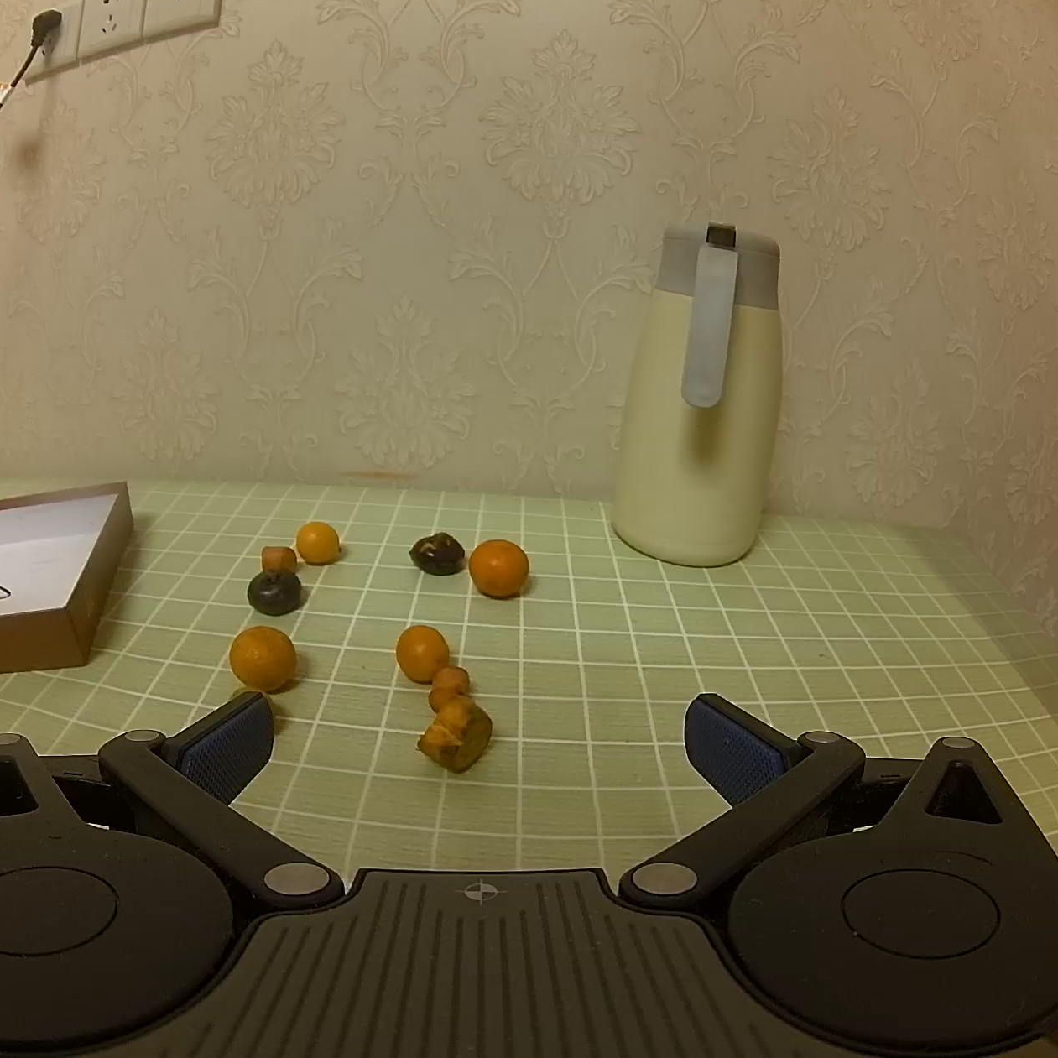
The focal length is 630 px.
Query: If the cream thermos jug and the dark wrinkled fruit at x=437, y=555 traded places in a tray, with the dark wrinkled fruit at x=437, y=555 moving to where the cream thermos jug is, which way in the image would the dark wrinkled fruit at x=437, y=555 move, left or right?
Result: Right
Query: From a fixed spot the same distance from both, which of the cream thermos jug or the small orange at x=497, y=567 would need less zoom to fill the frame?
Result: The cream thermos jug
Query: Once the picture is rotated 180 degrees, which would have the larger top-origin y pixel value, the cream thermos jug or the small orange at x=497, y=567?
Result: The cream thermos jug
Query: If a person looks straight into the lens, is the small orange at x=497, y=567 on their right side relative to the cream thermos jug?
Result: Yes
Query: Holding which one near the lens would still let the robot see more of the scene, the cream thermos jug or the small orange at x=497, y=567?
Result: The small orange
